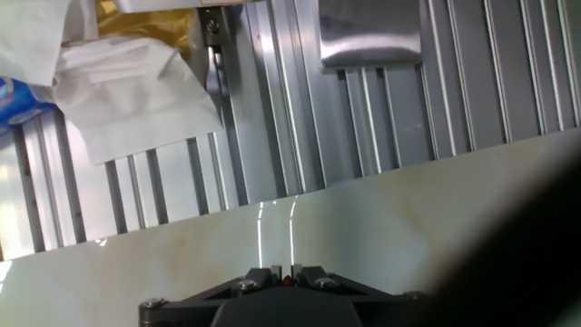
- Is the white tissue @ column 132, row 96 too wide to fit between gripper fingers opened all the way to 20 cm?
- No.
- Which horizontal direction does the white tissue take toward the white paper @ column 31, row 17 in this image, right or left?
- Left.
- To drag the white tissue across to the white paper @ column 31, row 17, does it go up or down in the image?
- Up.
